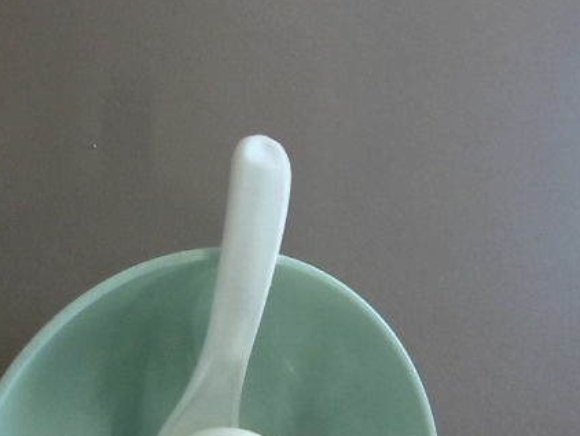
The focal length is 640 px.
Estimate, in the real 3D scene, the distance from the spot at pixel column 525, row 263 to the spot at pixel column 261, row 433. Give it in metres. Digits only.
0.147
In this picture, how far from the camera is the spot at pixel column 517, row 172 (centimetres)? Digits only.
30.1
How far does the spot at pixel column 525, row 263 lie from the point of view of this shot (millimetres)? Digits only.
295
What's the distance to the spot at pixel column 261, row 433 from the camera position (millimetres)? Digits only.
225
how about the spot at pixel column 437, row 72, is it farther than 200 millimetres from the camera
Yep
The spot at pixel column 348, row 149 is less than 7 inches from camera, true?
Nope
